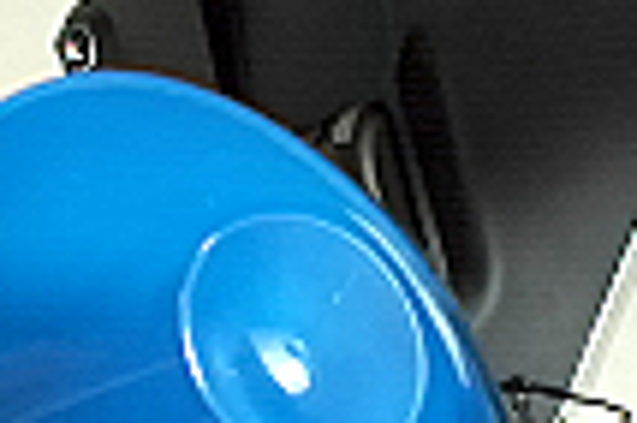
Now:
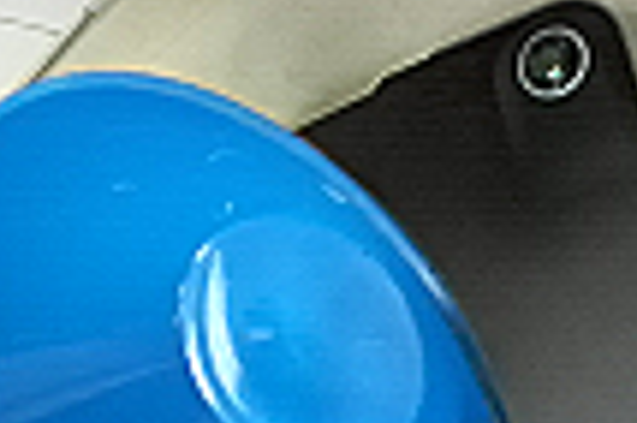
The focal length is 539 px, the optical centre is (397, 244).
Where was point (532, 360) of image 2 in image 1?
[536, 110]
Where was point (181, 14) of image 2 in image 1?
out of view
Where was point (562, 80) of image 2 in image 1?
out of view
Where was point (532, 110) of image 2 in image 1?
out of view
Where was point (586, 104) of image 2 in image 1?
out of view
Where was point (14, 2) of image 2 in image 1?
out of view
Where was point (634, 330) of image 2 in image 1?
out of view
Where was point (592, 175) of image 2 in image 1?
out of view
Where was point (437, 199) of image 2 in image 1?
out of view
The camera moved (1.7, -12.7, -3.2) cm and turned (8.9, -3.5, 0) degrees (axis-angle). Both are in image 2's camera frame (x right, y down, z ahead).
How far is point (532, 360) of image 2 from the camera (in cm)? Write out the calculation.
Same point in image 1: (536, 110)
Lens distortion: small
Corrected for the turn = (536, 110) rotated by (-8.9, 3.5, 0) degrees = (568, 195)
Disparity in y = 195 − 360 = -165 px
Pixels from centre = 195 − 244 = -49 px
Depth = (focal length × move down − pixels from centre × move ahead) / disparity = (539 × (-12.7) − (-49) × (-3.2)) / (-165) = (-6845.3 − 156.8) / (-165) = -7002.1 / (-165) = 42.4 cm
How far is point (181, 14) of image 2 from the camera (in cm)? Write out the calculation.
Same point in image 1: out of view, so can't triangulate
Depth ≈ 97.9 cm
